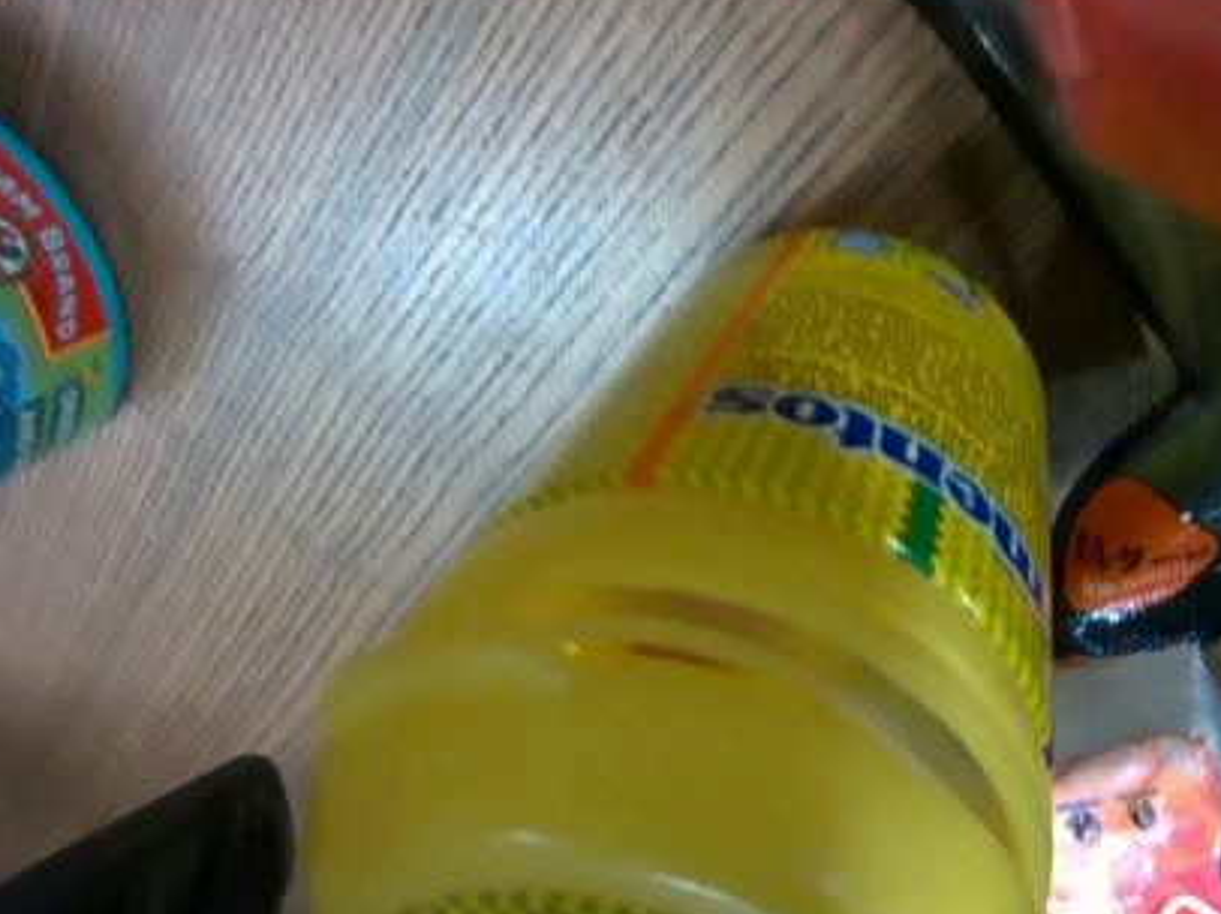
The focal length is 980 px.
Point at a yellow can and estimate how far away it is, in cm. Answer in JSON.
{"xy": [684, 780], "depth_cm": 5.5}
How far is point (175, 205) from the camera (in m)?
0.16
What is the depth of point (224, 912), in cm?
8.4
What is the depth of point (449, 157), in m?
0.15
